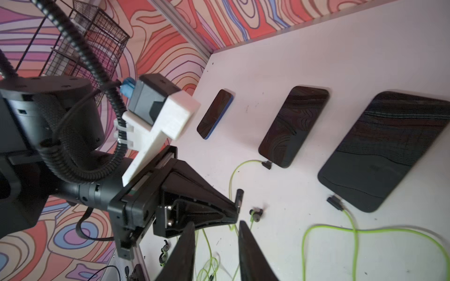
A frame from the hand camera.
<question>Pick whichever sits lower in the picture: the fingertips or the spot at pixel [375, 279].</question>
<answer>The spot at pixel [375, 279] is lower in the picture.</answer>
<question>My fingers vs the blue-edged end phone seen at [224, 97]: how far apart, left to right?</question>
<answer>Close to 16 mm to the right.</answer>
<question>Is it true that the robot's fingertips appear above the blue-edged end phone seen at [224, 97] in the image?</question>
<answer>No.</answer>
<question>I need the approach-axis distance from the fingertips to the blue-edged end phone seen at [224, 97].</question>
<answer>Around 413 mm to go.</answer>
